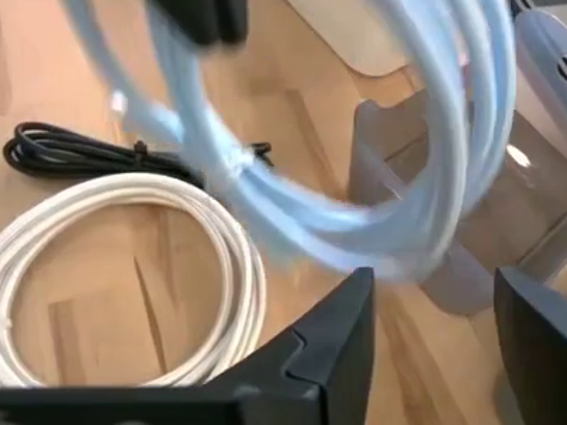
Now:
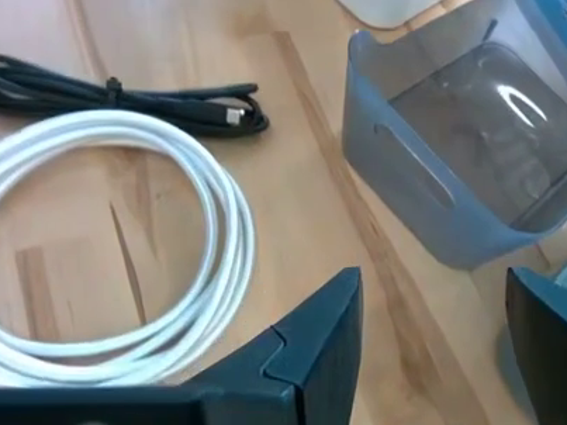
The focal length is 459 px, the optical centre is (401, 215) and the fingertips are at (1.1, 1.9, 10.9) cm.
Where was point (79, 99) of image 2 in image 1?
[110, 161]
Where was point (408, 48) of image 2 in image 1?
[409, 106]
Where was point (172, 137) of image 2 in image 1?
[190, 195]
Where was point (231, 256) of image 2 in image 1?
[246, 305]
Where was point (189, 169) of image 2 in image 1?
[206, 223]
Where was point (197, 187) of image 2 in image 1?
[213, 240]
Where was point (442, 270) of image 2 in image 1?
[442, 317]
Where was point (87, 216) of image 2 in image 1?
[113, 268]
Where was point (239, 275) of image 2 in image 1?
[253, 324]
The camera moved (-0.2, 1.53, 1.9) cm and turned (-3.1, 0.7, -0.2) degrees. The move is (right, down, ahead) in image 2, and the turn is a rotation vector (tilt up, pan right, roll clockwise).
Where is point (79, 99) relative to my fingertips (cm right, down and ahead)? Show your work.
Match in image 1: (110, 161)
Lens distortion: small
Corrected for the turn = (110, 161) rotated by (3.1, -0.7, 0.2) degrees = (100, 134)
Parallax in y = 134 - 99 = 35 px
Pixels from centre = 134 - 215 = -81 px
Depth = (focal length * move down - pixels from centre * move ahead) / parallax = (459 * 1.53 - (-81) * 1.9) / 35 = (702.27 - (-153.9)) / 35 = 856.17 / 35 = 24.5 cm
Right of the camera: about -17.4 cm
Down from the camera: about -6.3 cm
From the fingertips = (right, down, depth) - fingertips = (-17.4, -6.3, 24.5) - (1.1, 1.9, 10.9) = (-18.5, -8.2, 13.6) cm
Is that point where the fingertips would close? no
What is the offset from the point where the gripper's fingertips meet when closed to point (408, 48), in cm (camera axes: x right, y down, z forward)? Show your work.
Match in image 1: (409, 106)
Lens distortion: small
Corrected for the turn = (409, 106) rotated by (3.1, -0.7, 0.2) degrees = (404, 79)
Parallax in y = 79 - 48 = 31 px
Pixels from centre = 79 - 215 = -136 px
Depth = (focal length * move down - pixels from centre * move ahead) / parallax = (459 * 1.53 - (-136) * 1.9) / 31 = (702.27 - (-258.4)) / 31 = 960.67 / 31 = 31.0 cm
Right of the camera = (x - centre x) * depth / focal length = (408 - 401) * 31.0 / 459 = 0.5 cm
Down from the camera = (y - centre y) * depth / focal length = (48 - 215) * 31.0 / 459 = -11.3 cm
From the fingertips = (right, down, depth) - fingertips = (0.5, -11.3, 31.0) - (1.1, 1.9, 10.9) = (-0.6, -13.2, 20.1) cm
Is that point where the fingertips would close? no
